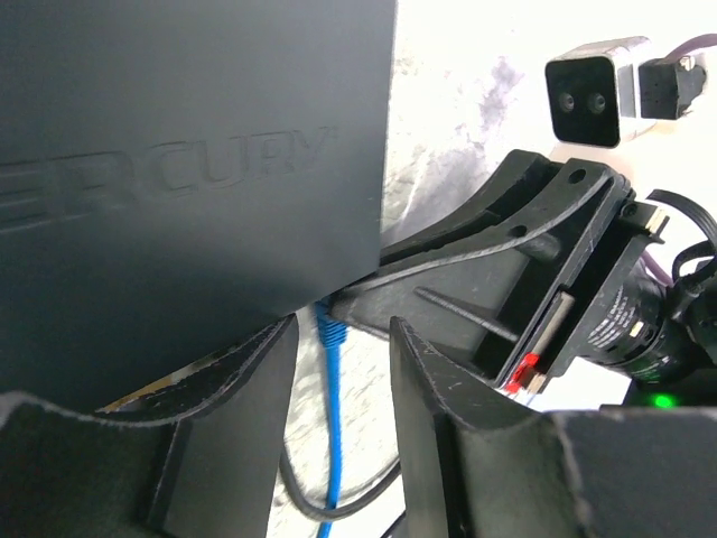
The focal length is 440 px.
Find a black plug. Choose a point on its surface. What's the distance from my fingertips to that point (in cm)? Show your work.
Where the fingertips would meet: pixel (339, 324), depth ≈ 14.9 cm
Black plug: pixel (670, 83), depth ≈ 17.5 cm
Ahead = object depth - fingertip depth = 17.5 - 14.9 = 2.6 cm
Right of the fingertips ≈ 13.2 cm
Down from the fingertips ≈ -9.4 cm
Distance = √(ahead² + right² + down²) = √(2.6² + 13.2² + (-9.4)²) = 16.4 cm
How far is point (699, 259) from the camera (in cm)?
22.3
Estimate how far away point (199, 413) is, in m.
0.067
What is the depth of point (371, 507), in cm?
30.4
